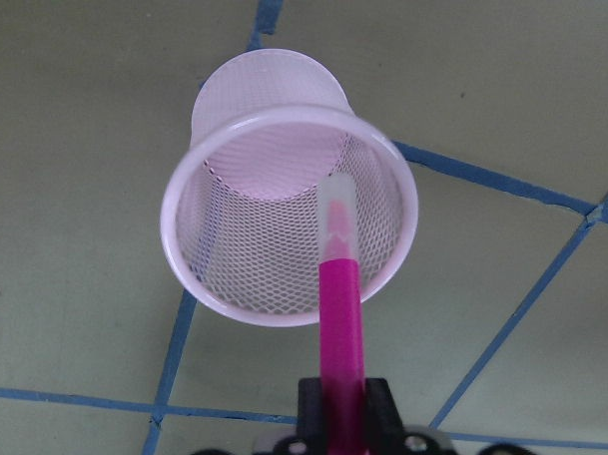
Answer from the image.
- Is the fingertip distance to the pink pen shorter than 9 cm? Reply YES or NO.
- YES
